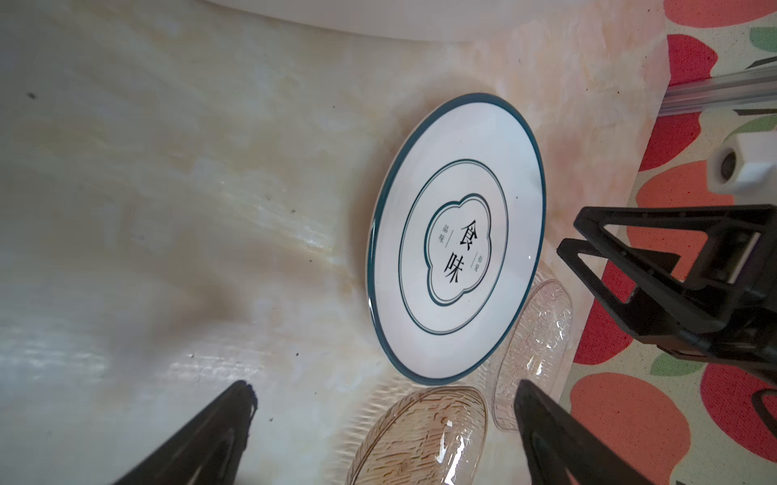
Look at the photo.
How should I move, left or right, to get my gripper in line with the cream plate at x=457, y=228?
Right

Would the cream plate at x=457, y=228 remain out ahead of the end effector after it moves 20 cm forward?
No

